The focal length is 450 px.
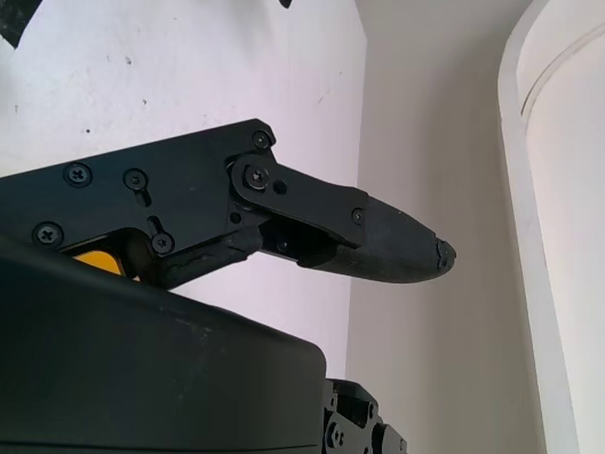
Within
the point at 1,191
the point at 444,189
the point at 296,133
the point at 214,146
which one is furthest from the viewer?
the point at 444,189

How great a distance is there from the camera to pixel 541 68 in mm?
921

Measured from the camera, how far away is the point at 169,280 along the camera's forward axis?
0.080 meters

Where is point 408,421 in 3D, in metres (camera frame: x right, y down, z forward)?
(0.178, 0.326, 0.750)

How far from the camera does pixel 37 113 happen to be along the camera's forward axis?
0.215 m

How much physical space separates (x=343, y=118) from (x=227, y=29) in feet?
1.193

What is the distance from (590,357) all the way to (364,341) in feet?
1.173

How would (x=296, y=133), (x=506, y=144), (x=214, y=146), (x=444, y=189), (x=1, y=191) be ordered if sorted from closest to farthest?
1. (x=1, y=191)
2. (x=214, y=146)
3. (x=296, y=133)
4. (x=506, y=144)
5. (x=444, y=189)

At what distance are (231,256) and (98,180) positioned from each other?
1.09 inches

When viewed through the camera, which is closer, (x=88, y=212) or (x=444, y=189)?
(x=88, y=212)

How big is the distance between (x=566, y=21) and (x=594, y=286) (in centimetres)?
50.6

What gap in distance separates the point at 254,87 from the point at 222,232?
14.99 inches

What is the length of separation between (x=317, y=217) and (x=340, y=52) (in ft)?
2.290

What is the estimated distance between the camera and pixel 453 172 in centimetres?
92.1

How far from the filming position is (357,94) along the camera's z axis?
0.828 metres

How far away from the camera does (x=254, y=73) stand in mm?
440

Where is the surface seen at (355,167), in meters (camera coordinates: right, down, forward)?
(0.090, -0.102, 0.781)

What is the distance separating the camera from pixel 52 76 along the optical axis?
0.735ft

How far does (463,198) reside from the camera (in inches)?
35.01

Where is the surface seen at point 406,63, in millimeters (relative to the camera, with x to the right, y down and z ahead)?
(244, -384, 1066)

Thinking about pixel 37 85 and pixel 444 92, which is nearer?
pixel 37 85

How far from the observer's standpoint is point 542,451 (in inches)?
21.48

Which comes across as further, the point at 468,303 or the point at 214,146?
the point at 468,303
